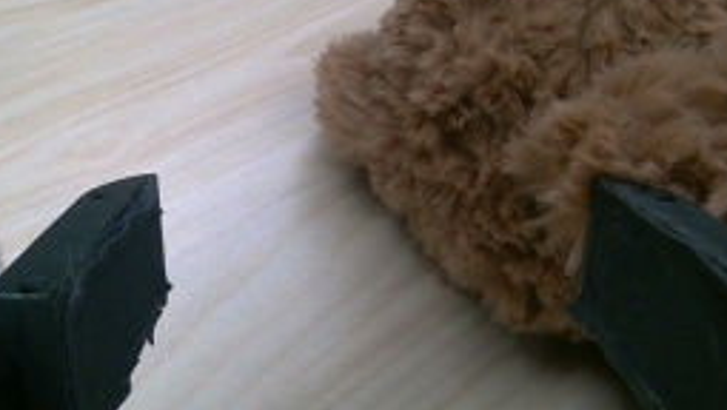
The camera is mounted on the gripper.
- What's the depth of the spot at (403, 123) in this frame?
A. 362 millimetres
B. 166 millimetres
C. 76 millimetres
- B.
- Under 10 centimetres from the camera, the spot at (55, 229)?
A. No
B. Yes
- B.
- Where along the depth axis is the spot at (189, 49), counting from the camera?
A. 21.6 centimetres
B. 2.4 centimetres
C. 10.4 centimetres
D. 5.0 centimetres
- A.
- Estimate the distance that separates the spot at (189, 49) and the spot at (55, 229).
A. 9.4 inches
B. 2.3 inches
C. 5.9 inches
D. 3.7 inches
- C.
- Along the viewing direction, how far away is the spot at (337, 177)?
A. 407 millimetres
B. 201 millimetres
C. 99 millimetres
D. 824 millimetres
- B.
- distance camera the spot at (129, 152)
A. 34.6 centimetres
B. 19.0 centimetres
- B.
